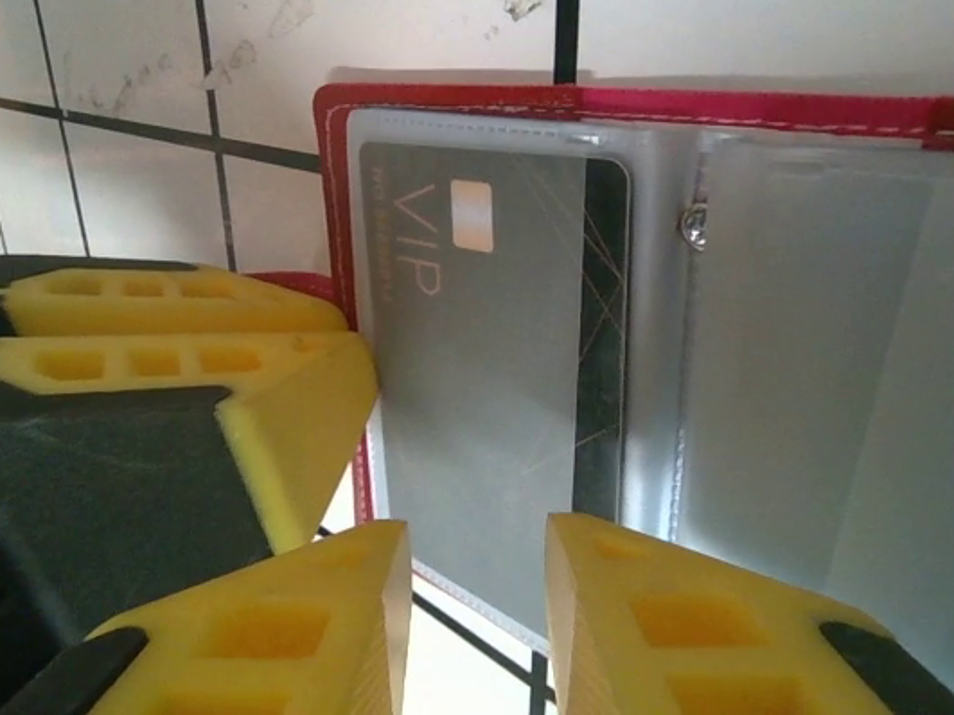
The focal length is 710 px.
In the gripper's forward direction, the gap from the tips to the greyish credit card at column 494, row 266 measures 3 centimetres.
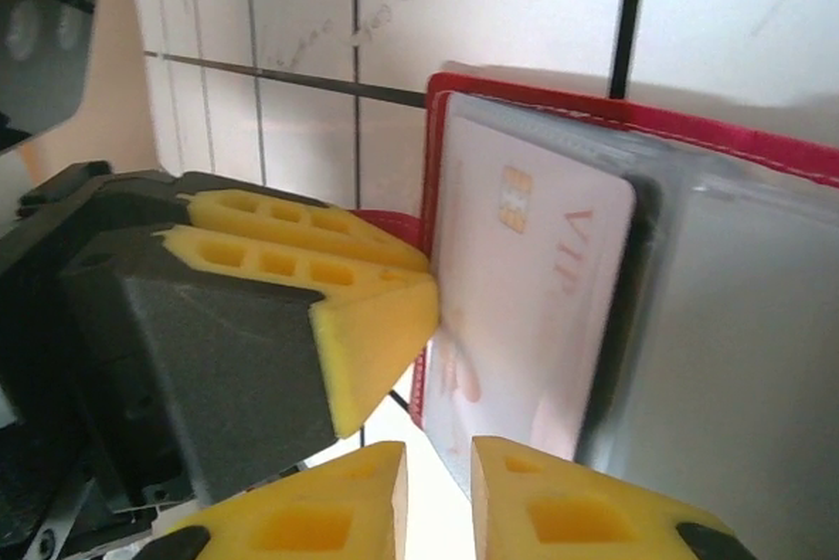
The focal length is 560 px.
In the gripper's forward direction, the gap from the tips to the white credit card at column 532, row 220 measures 3 centimetres.
